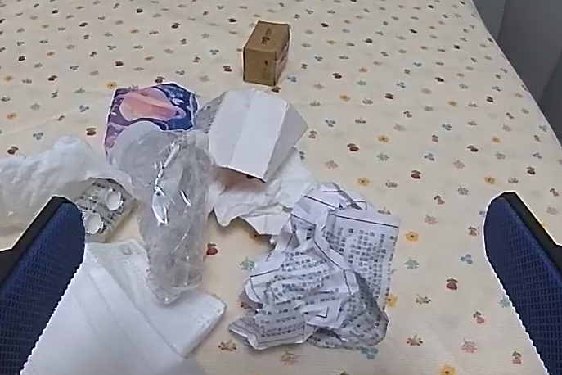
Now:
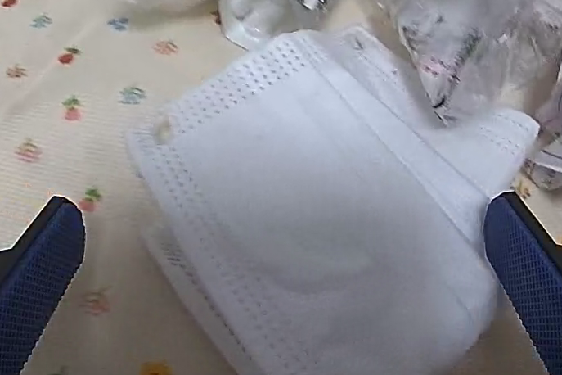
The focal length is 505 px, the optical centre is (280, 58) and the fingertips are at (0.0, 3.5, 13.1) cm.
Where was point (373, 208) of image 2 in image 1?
[103, 364]
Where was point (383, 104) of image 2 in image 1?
[128, 294]
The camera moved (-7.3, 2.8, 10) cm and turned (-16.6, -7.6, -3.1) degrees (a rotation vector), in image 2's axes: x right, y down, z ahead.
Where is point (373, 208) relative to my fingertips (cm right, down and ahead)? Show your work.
Match in image 1: (103, 364)
Lens distortion: too large to triangulate
Depth by eye ≈ 11.1 cm
Right of the camera = (x - centre x) * depth / focal length = (373 - 280) * 11.1 / 505 = 2.0 cm
Down from the camera = (y - centre y) * depth / focal length = (208 - 58) * 11.1 / 505 = 3.3 cm
Offset = (right, down, depth) - fingertips = (2.0, 3.3, 11.1) - (0.0, 3.5, 13.1) = (2.0, -0.2, -2.0) cm
Between the fingers? maybe
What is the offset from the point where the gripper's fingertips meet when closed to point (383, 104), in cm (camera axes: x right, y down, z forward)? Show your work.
Match in image 1: (128, 294)
Lens distortion: too large to triangulate
Depth by eye ≈ 13.6 cm
Right of the camera = (x - centre x) * depth / focal length = (383 - 280) * 13.6 / 505 = 2.8 cm
Down from the camera = (y - centre y) * depth / focal length = (104 - 58) * 13.6 / 505 = 1.2 cm
Offset = (right, down, depth) - fingertips = (2.8, 1.2, 13.6) - (0.0, 3.5, 13.1) = (2.8, -2.3, 0.5) cm
Between the fingers? no
